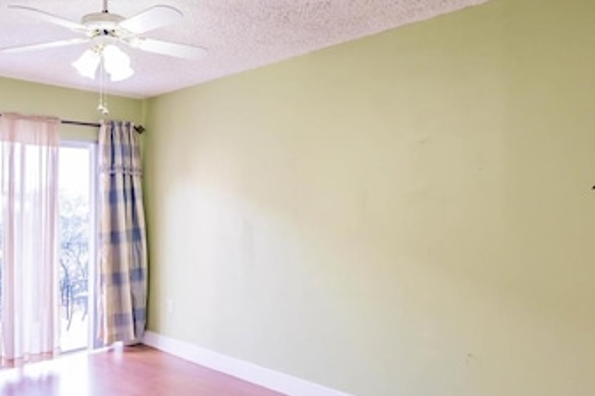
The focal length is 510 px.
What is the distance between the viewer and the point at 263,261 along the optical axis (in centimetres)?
406

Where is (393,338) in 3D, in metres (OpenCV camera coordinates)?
(0.57, 0.87, 3.28)

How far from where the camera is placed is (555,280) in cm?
272

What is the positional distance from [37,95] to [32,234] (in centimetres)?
122

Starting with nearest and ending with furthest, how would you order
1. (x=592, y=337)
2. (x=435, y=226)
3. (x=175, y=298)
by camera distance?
(x=592, y=337)
(x=435, y=226)
(x=175, y=298)

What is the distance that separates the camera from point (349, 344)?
3490mm

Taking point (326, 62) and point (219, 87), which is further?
point (219, 87)

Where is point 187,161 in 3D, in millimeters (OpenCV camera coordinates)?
(-1042, -343, 4694)

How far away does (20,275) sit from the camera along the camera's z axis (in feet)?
13.4

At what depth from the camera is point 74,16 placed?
2.82 m

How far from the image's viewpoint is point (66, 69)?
3912 millimetres

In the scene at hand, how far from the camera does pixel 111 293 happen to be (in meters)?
4.66

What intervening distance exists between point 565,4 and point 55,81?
377 centimetres

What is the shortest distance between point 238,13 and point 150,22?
87 cm

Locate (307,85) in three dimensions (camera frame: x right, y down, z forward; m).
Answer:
(0.05, -0.81, 3.78)

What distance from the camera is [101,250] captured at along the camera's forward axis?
4621 millimetres

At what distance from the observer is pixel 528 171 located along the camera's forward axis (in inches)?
111

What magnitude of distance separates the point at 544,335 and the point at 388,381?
981 mm

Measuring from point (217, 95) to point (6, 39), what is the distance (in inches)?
69.2

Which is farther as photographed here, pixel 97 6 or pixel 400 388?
pixel 400 388

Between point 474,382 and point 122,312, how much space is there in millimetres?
3196

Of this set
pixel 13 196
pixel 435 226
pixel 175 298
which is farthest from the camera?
pixel 175 298
